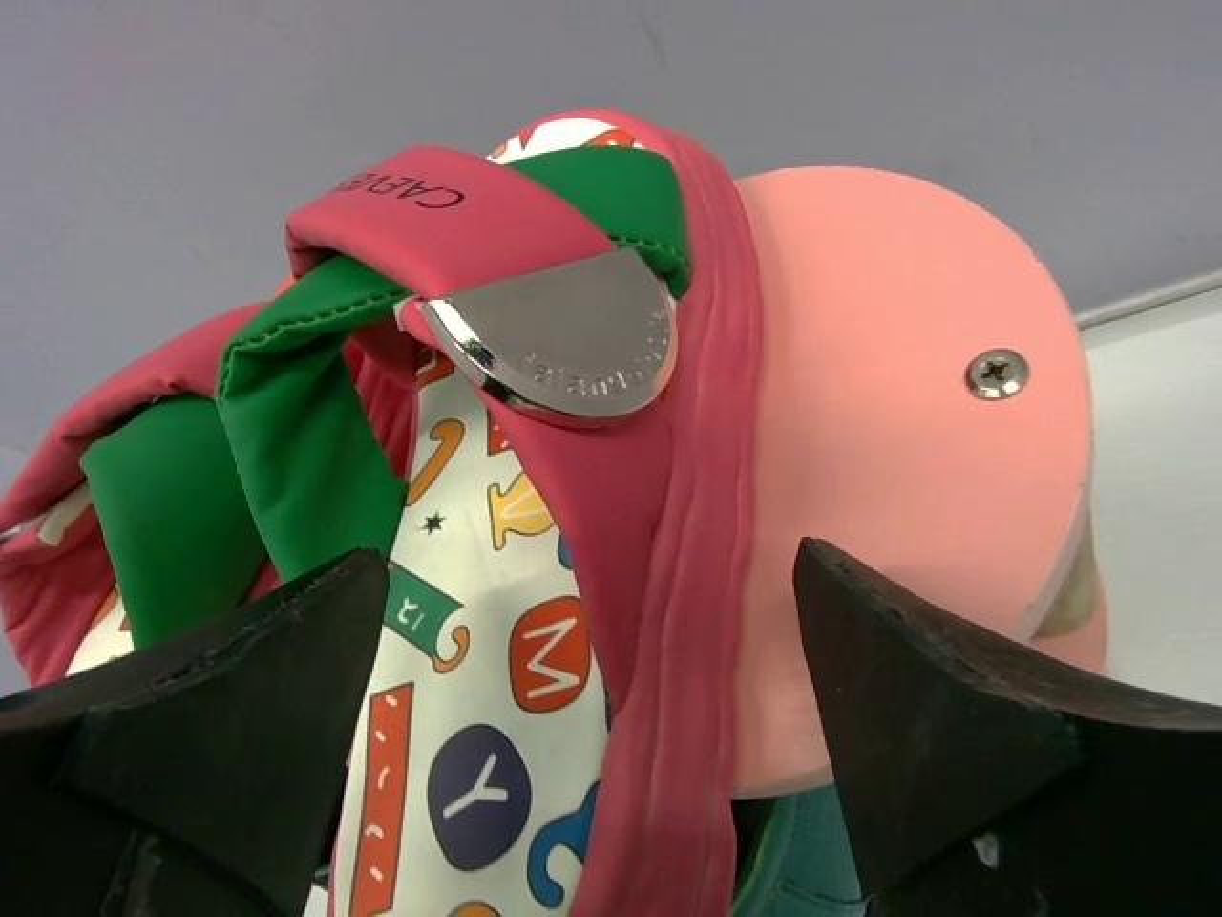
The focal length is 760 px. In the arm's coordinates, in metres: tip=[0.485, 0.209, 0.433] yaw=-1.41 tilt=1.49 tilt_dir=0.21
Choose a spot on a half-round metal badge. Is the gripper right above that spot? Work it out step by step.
Half-round metal badge: pixel (569, 342)
Where the gripper would land: (588, 561)
Offset right in the image ≈ 0.014 m, ignoring height (the point only appears left of the landing spot because of the viewpoint)
Offset up in the image ≈ 0.029 m
Image right, in the arm's axes = (cos(yaw), sin(yaw)) = (cos(-1.41), sin(-1.41)) = (0.160, -0.987)
Image up, in the arm's axes = (-sin(yaw), cos(yaw)) = (0.987, 0.160)
Move = offset right * image right + offset up * image up = 0.014 * (0.160, -0.987) + 0.029 * (0.987, 0.160) = (0.031, -0.009) m
Target = tip + move = (0.485, 0.209) + (0.031, -0.009) = (0.516, 0.200) m
Length of the move = sqrt(0.031^2 + (-0.009)^2) = 0.032 m
Lined up (within 0.02 m)? 0.032 >= 0.02, so no
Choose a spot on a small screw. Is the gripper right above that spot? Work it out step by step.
Small screw: pixel (999, 373)
Where the gripper would land: (588, 561)
Offset right in the image ≈ 0.080 m
Offset up in the image ≈ 0.038 m
Image right, in the arm's axes = (cos(yaw), sin(yaw)) = (cos(-1.41), sin(-1.41)) = (0.160, -0.987)
Image up, in the arm's axes = (-sin(yaw), cos(yaw)) = (0.987, 0.160)
Move = offset right * image right + offset up * image up = 0.080 * (0.160, -0.987) + 0.038 * (0.987, 0.160) = (0.050, -0.073) m
Target = tip + move = (0.485, 0.209) + (0.050, -0.073) = (0.535, 0.136) m
Length of the move = sqrt(0.050^2 + (-0.073)^2) = 0.088 m
Lined up (within 0.02 m)? 0.088 >= 0.02, so no
